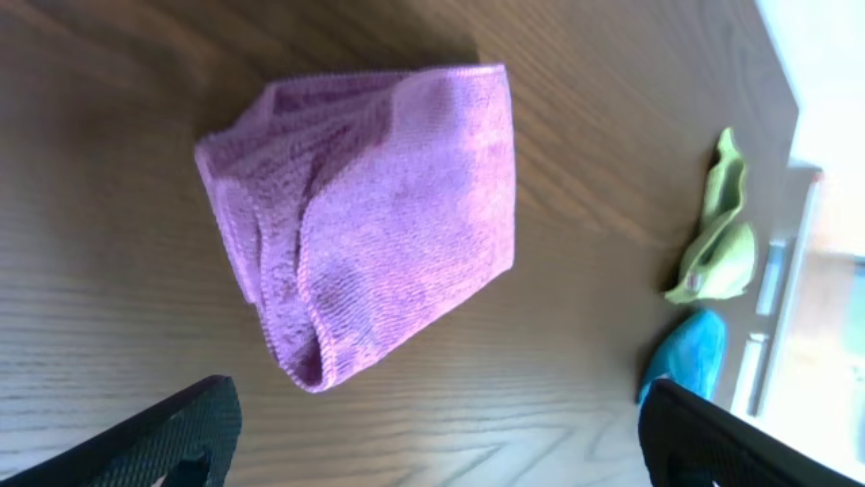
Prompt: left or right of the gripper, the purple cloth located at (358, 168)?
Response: Left!

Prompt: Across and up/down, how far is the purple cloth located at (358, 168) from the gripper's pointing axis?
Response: It's 1.0 inches to the left and 1.1 inches up.

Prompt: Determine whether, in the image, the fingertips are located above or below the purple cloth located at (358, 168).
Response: The fingertips appear below the purple cloth located at (358, 168) in the image.

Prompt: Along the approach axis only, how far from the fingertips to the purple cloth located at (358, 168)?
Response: Close to 3.2 inches.

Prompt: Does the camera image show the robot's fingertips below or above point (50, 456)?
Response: The robot's fingertips appear above point (50, 456) in the camera image.

